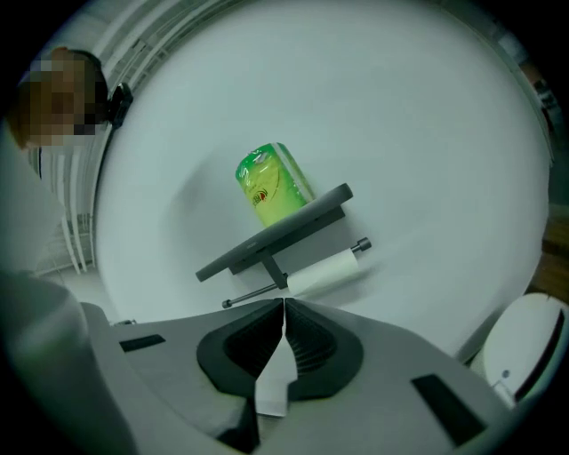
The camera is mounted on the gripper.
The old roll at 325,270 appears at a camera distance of 17.3 cm.
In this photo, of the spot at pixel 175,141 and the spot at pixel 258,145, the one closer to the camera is the spot at pixel 258,145.
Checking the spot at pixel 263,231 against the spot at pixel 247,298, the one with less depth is the spot at pixel 263,231.
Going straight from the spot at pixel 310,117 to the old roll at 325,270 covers 28.6 cm.
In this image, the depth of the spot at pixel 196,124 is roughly 27.9 cm.
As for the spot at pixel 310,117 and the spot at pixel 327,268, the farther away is the spot at pixel 310,117.
